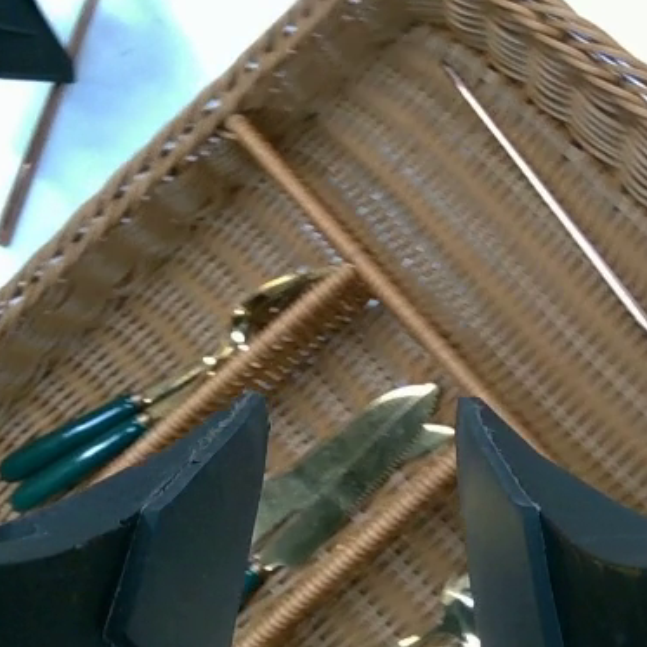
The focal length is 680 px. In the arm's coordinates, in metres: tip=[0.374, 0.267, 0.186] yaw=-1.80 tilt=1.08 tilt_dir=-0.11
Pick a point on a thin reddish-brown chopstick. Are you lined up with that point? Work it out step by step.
Thin reddish-brown chopstick: pixel (19, 189)
Spot straight below the gripper: (452, 435)
Offset right in the picture ≈ -0.243 m
Offset up in the picture ≈ 0.139 m
Picture right, in the arm's axes = (cos(yaw), sin(yaw)) = (cos(-1.80), sin(-1.80)) = (-0.227, -0.974)
Picture up, in the arm's axes = (-sin(yaw), cos(yaw)) = (0.974, -0.227)
Move = offset right × picture right + offset up × picture up = -0.243 × (-0.227, -0.974) + 0.139 × (0.974, -0.227) = (0.191, 0.205) m
Goal = tip + move = (0.374, 0.267) + (0.191, 0.205) = (0.565, 0.472) m
Distance to move = √(0.191² + 0.205²) = 0.280 m
Lined up (within 0.02 m)? 0.280 ≥ 0.02, so no
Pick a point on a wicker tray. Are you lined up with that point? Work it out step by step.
Wicker tray: pixel (337, 150)
Spot straight below the gripper: (452, 435)
Offset right in the picture ≈ -0.053 m
Offset up in the picture ≈ 0.140 m
Picture right, in the arm's axes = (cos(yaw), sin(yaw)) = (cos(-1.80), sin(-1.80)) = (-0.227, -0.974)
Picture up, in the arm's axes = (-sin(yaw), cos(yaw)) = (0.974, -0.227)
Move = offset right × picture right + offset up × picture up = -0.053 × (-0.227, -0.974) + 0.140 × (0.974, -0.227) = (0.148, 0.020) m
Goal = tip + move = (0.374, 0.267) + (0.148, 0.020) = (0.522, 0.287) m
Distance to move = √(0.148² + 0.020²) = 0.149 m
Lined up (within 0.02 m)? 0.149 ≥ 0.02, so no
